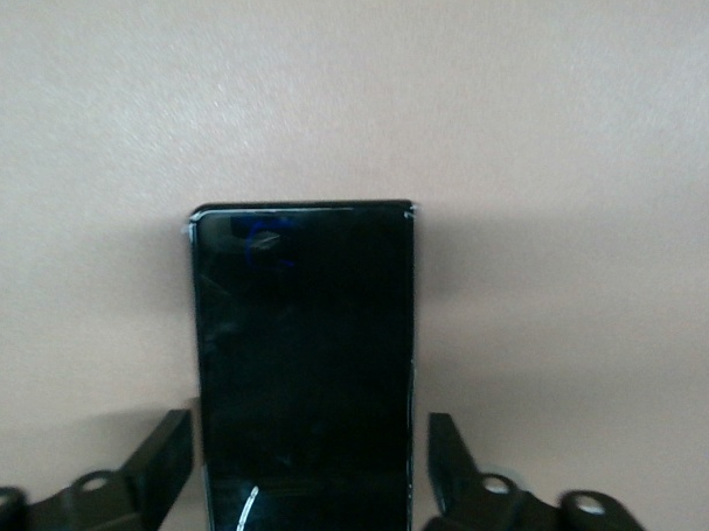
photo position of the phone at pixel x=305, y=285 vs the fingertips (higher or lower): higher
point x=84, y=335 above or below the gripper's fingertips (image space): above
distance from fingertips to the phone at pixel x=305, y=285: 7 centimeters
